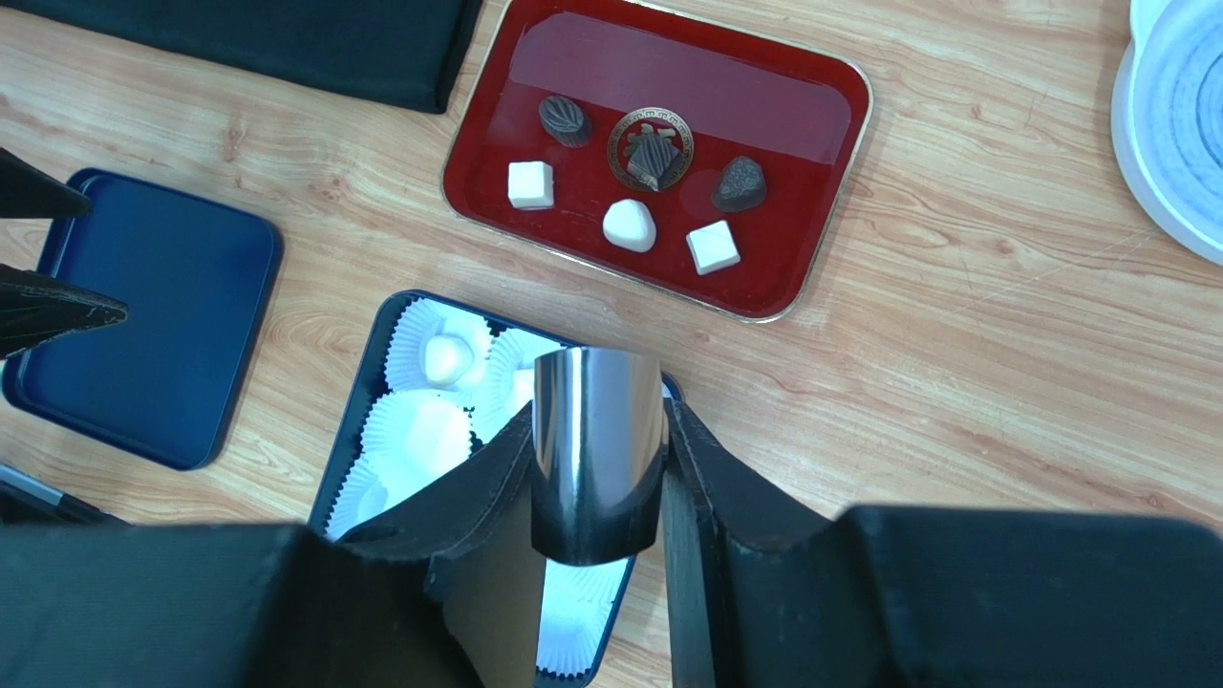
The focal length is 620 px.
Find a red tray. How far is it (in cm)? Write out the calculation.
Position in the image: (819, 201)
Endpoints: (479, 79), (833, 204)
Span in the image = √((833 - 479)² + (204 - 79)²) = 375 px
True span ≈ 23.8 cm
Distance = focal length × true span / span in the image = 620 × 23.8 / 375 = 39.3 cm
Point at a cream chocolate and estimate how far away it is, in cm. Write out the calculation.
Position in the image: (445, 358)
Endpoints: (421, 360), (473, 360)
Span in the image = 473 - 421 = 52 px
True span ≈ 3.4 cm
Distance = focal length × true span / span in the image = 620 × 3.4 / 52 = 40.5 cm
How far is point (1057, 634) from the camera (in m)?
0.03
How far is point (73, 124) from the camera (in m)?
0.47
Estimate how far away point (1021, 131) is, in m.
0.36
